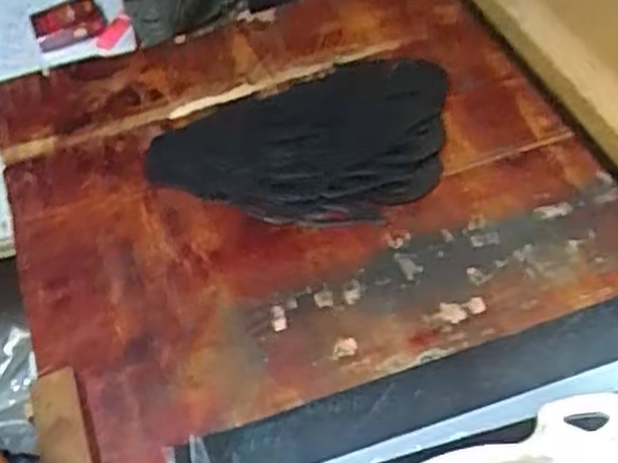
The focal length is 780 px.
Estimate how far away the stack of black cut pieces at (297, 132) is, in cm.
70.1
